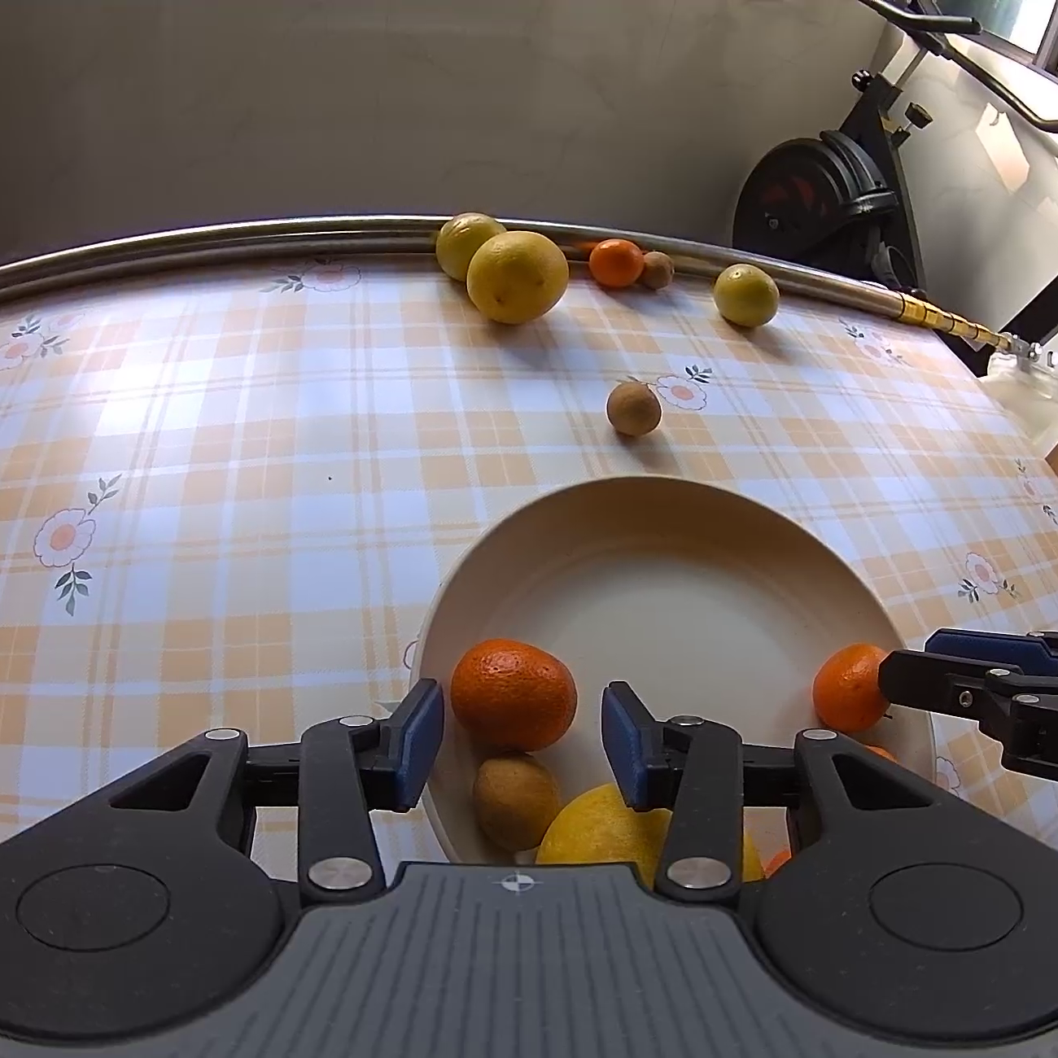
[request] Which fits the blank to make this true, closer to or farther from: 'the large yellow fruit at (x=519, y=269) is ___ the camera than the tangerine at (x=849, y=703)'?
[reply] farther from
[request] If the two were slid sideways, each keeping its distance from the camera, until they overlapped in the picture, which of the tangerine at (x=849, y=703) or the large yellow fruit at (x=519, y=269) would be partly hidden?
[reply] the large yellow fruit
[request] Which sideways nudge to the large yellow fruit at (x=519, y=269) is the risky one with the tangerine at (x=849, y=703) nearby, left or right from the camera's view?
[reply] right
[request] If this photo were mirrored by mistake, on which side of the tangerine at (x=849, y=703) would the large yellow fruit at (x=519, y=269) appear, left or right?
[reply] right
